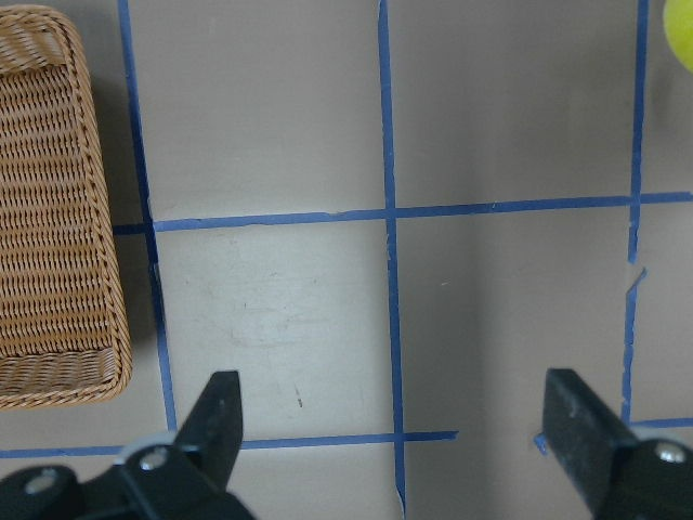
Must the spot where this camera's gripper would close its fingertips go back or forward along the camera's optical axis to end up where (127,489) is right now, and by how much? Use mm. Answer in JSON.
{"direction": "back", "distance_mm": 68}

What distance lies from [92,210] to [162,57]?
0.511ft

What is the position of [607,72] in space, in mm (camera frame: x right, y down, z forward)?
(234, -172, 467)

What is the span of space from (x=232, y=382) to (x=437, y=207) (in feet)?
1.24

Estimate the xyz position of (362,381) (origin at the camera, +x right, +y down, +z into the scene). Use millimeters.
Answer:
(7, 126, 518)

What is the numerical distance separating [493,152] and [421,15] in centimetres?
14.0

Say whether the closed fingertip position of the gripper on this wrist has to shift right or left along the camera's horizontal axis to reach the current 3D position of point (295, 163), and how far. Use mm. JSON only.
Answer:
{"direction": "left", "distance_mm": 69}

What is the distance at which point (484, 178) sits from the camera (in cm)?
48.3

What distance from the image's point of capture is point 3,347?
50.3 cm

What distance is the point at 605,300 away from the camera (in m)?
0.50

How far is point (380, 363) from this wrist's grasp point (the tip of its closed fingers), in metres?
0.36

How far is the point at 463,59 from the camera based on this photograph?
0.47 meters

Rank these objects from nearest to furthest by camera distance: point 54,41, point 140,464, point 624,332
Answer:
point 140,464
point 54,41
point 624,332

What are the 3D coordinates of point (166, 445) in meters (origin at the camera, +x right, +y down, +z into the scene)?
(-0.040, 0.039, 0.106)

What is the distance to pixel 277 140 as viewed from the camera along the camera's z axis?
0.48 m

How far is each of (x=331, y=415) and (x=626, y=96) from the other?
1.383ft

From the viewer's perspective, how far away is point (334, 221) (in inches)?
19.33

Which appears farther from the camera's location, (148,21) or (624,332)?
(624,332)

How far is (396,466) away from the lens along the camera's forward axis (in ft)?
1.75

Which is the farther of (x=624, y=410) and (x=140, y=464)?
(x=624, y=410)

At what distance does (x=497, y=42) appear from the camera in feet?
1.52

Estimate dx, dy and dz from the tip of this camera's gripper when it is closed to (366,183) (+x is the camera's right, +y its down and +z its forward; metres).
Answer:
(-0.001, -0.110, 0.325)

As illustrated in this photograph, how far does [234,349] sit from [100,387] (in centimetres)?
12.5

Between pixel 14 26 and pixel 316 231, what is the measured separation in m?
0.30

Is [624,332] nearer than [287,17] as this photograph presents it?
No

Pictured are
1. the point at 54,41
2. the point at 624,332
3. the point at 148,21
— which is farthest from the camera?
the point at 624,332

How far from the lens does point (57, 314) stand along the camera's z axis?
1.628 feet
